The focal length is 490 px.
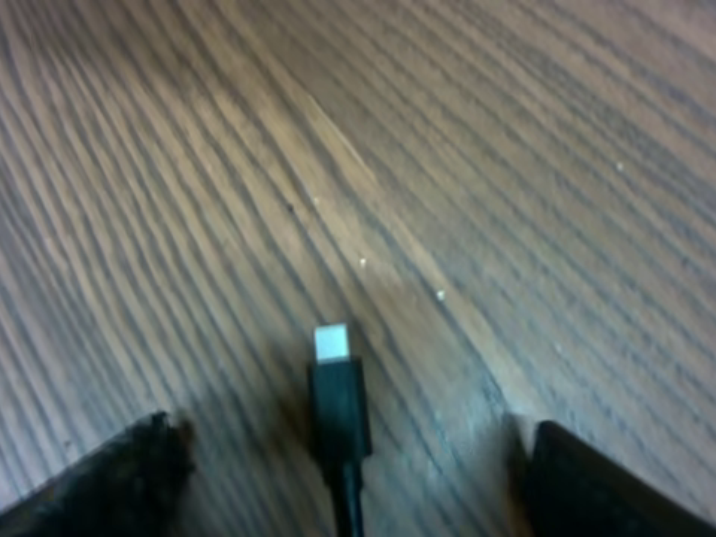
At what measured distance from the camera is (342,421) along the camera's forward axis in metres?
0.097

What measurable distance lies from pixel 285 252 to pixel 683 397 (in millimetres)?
97

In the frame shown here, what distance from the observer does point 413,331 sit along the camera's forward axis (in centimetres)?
11.1

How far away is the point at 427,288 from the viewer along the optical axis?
114mm

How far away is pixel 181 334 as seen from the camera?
0.109m

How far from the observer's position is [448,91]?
129 mm

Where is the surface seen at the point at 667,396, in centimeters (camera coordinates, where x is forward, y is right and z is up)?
(10.9, 7.0, -2.9)

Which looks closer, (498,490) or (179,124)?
(498,490)

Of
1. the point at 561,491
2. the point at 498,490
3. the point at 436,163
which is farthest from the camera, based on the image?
the point at 436,163

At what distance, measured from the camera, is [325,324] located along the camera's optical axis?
11.0cm

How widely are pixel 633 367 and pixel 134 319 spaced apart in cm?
11.4

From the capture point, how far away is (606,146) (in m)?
0.126

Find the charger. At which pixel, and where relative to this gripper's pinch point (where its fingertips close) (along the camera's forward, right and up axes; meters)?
(339, 410), offset (0.003, -0.004, 0.006)

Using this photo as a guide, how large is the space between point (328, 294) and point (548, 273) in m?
0.053

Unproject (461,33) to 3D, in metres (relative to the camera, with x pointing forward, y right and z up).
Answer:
(0.134, 0.029, 0.065)

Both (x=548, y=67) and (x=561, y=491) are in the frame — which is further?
(x=548, y=67)

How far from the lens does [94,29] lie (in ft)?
0.427
